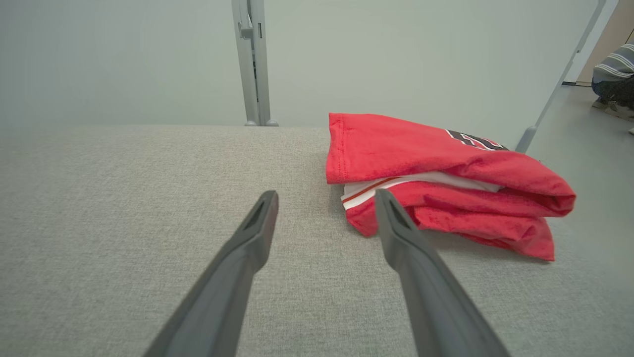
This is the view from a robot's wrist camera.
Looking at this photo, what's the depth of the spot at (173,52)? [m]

0.631

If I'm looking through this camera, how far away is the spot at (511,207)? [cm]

19.9

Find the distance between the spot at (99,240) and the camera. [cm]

20.5

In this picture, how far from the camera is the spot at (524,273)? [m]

0.204

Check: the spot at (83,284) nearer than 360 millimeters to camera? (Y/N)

Y

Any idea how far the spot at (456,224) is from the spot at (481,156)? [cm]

6.0

